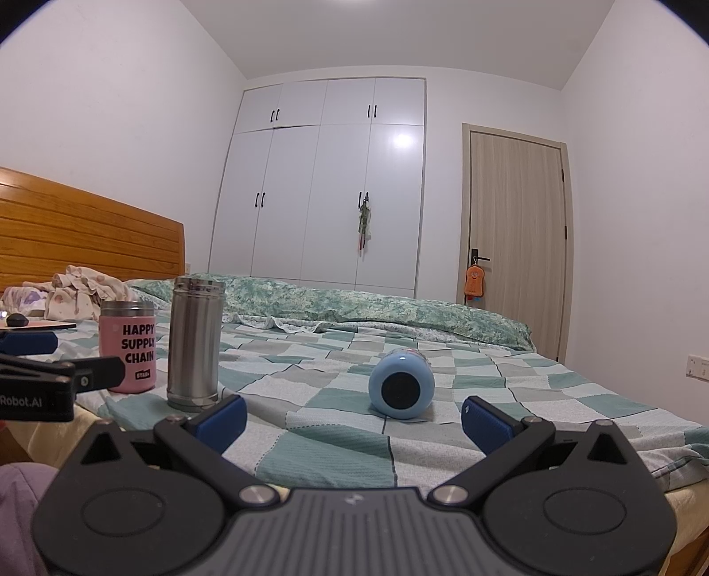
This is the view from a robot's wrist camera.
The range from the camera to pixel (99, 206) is 4.3ft.
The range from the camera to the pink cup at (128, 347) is 1.1ft.
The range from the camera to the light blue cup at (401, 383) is 1.2ft.
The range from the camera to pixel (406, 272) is 7.6ft.
